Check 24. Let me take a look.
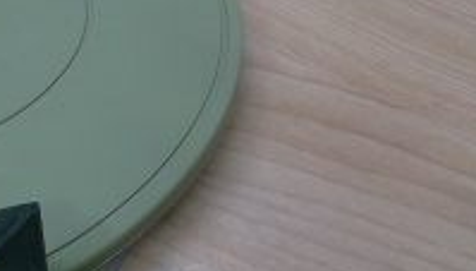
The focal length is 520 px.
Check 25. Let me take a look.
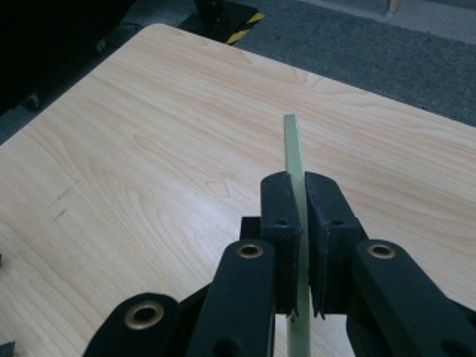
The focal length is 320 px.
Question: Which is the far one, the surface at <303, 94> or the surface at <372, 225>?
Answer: the surface at <303, 94>

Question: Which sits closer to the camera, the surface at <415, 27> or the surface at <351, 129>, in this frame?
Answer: the surface at <351, 129>

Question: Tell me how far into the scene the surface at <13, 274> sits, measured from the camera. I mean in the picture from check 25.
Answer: 13.4 inches

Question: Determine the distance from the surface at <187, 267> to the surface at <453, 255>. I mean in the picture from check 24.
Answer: 2.4 inches

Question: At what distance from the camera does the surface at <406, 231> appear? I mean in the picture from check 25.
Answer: 10.3 inches

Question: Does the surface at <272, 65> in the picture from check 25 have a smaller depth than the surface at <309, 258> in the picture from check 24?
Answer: no

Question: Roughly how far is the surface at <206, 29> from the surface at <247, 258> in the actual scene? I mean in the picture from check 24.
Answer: 2.2 inches

